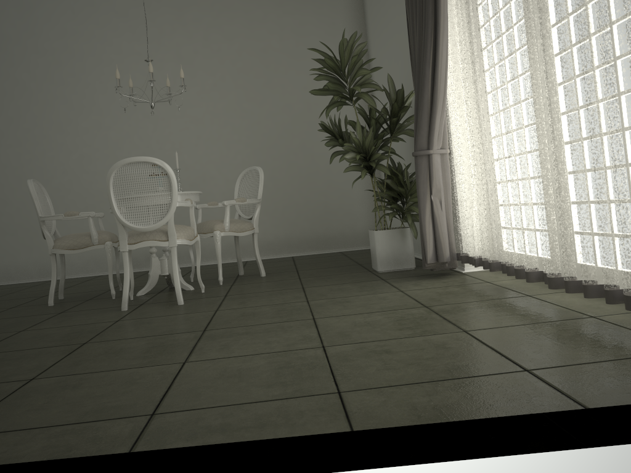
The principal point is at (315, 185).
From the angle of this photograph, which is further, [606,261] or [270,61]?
[270,61]

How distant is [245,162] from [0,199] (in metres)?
3.11

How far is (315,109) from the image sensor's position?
23.6ft

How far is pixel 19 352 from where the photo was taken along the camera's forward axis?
276cm

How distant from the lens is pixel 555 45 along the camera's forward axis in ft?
8.26

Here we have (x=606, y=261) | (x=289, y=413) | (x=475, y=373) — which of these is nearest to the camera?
(x=289, y=413)

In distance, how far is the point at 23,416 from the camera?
1.78 metres

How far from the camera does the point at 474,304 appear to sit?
115 inches

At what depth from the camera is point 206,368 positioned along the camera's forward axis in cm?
215

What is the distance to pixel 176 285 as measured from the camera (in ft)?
12.7

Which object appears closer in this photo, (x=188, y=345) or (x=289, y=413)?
(x=289, y=413)

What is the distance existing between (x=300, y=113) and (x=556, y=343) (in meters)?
5.47

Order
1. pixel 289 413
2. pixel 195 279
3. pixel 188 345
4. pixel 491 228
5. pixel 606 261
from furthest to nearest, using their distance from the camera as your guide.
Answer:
pixel 195 279 > pixel 491 228 > pixel 188 345 > pixel 606 261 > pixel 289 413

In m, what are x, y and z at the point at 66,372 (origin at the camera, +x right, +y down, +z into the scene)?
(-1.05, 0.79, 2.29)

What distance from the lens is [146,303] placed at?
13.4 feet

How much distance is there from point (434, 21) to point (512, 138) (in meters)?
1.09

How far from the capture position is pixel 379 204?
7.19 meters

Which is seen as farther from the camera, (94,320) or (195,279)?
(195,279)

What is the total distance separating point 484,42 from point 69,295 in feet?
13.6

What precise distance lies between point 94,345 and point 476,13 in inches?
113

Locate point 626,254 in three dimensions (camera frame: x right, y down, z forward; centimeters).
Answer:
(117, 26, 204)

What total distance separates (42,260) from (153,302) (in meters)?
3.57

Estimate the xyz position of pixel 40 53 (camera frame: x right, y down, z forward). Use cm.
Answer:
(-352, -169, 698)
